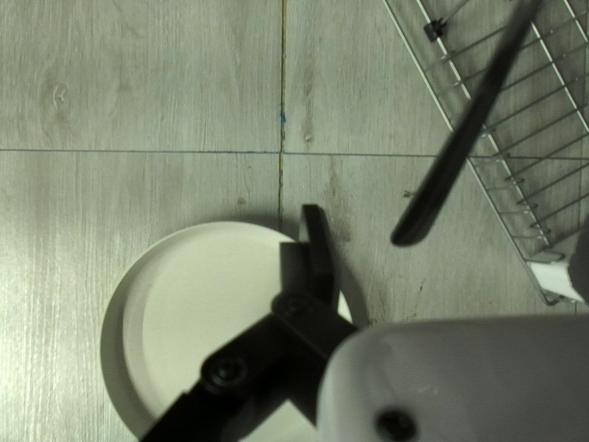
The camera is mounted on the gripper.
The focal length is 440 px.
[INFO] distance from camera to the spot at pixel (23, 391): 44.1 cm.
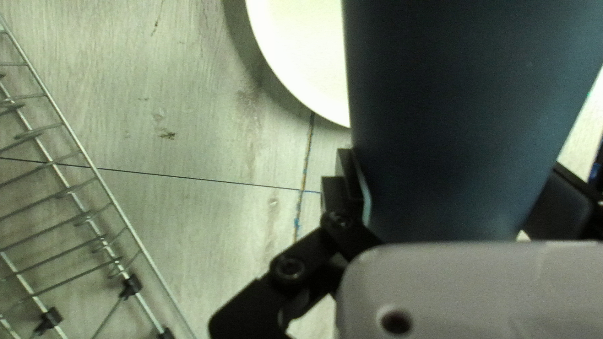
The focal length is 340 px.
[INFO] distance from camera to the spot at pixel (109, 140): 31.2 cm.
